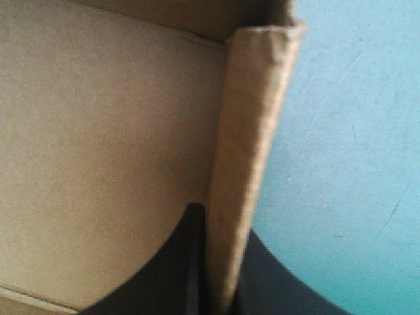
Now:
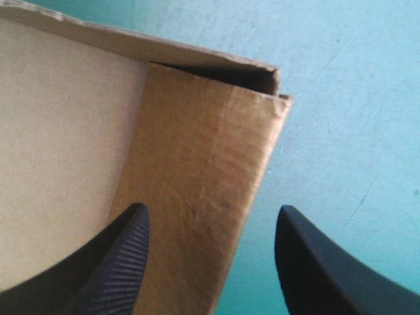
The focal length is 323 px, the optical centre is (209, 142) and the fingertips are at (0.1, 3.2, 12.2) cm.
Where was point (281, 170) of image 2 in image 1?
[302, 177]
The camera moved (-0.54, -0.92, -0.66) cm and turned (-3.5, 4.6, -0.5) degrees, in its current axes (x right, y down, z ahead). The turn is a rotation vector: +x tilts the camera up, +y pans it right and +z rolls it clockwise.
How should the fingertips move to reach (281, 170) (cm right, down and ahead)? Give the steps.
Same point in image 1: (302, 177)
Lens distortion: small
With the camera's turn undone = (302, 177) rotated by (3.5, -4.6, 0.5) degrees = (274, 157)
Shift in y = 157 − 170 = -13 px
Pixels from centre = 157 − 142 = 15 px
Depth = (focal length × move down − pixels from centre × move ahead) / shift = (323 × (-0.92) − 15 × (-0.66)) / (-13) = (-297.16 − (-9.9)) / (-13) = -287.26 / (-13) = 22.1 cm
Right of the camera = (x − centre x) × depth / focal length = (281 − 209) × 22.1 / 323 = 4.9 cm
Down from the camera = (y − centre y) × depth / focal length = (170 − 142) × 22.1 / 323 = 1.9 cm
From the fingertips = (right, down, depth) − fingertips = (4.9, 1.9, 22.1) − (0.1, 3.2, 12.2) = (4.8, -1.3, 9.9) cm
Between the fingers? no
